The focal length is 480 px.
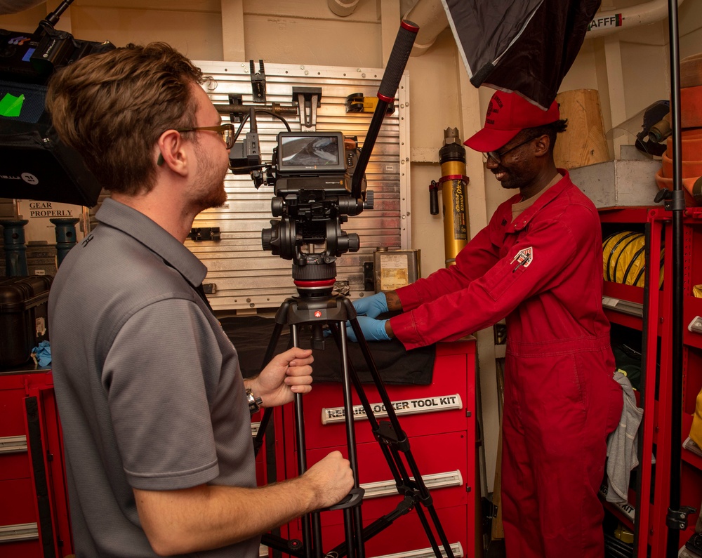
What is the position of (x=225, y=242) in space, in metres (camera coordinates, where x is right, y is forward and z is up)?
(-0.61, 2.32, 0.18)

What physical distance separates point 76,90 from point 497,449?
2470 mm

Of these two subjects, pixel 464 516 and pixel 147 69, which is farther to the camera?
pixel 464 516

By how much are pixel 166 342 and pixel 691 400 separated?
1809 millimetres

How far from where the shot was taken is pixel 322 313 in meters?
1.22

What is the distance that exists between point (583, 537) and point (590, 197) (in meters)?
1.30

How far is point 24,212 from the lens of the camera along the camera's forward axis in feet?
7.41

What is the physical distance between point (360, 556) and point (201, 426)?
2.27 feet

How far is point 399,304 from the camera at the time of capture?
1983 mm

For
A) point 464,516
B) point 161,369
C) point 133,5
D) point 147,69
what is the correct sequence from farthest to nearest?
1. point 133,5
2. point 464,516
3. point 147,69
4. point 161,369

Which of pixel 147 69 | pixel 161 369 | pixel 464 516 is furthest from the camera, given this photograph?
pixel 464 516

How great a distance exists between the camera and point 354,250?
1225 millimetres

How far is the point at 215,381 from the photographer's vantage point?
77 cm

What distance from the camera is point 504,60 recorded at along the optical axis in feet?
3.80

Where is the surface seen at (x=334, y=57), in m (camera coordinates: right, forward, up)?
(-0.09, 2.56, 1.19)

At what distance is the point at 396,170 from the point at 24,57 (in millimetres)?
1596

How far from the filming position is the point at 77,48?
4.78ft

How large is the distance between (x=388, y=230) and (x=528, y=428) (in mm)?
1175

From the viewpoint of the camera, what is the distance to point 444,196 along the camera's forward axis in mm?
2473

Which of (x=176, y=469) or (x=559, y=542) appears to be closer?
(x=176, y=469)

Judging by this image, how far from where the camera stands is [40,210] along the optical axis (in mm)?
2264

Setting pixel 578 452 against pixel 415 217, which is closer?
pixel 578 452

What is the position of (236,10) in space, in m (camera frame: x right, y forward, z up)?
(-0.56, 2.33, 1.32)
